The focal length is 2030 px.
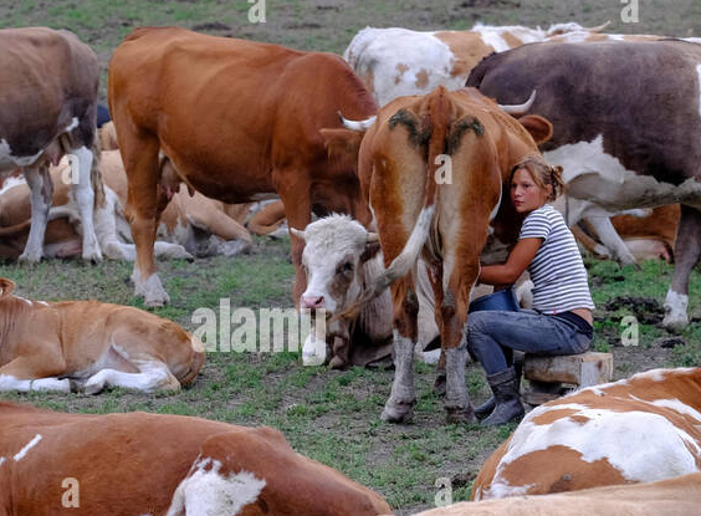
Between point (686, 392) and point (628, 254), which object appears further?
point (628, 254)

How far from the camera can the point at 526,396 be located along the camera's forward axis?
38.6ft

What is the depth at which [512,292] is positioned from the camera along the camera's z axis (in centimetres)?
1156

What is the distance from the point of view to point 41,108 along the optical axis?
1645cm

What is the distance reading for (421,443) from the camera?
35.6 feet

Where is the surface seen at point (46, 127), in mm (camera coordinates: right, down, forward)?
(-2475, -1063, 16509)

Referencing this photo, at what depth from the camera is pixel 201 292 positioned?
15.1 meters

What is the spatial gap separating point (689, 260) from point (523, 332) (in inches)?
121

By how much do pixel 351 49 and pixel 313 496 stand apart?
10.1m

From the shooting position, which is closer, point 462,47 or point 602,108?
point 602,108

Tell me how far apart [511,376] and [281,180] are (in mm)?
3271

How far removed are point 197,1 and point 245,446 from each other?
1656cm

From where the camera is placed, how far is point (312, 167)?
1387 centimetres

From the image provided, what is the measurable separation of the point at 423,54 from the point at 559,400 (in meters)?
8.95

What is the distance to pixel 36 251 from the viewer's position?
16689mm

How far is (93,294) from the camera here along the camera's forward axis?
14991 millimetres

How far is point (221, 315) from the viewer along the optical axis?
45.9 feet

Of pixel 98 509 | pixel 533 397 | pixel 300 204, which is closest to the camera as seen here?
pixel 98 509

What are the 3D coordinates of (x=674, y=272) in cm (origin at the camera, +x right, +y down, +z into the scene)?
(221, 11, 1400)

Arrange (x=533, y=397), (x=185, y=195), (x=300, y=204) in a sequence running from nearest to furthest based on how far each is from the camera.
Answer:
1. (x=533, y=397)
2. (x=300, y=204)
3. (x=185, y=195)

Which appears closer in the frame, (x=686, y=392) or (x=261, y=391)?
(x=686, y=392)

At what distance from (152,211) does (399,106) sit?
3.79m

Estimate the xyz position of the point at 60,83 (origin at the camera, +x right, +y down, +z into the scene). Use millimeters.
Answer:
(-2393, -1434, 16741)
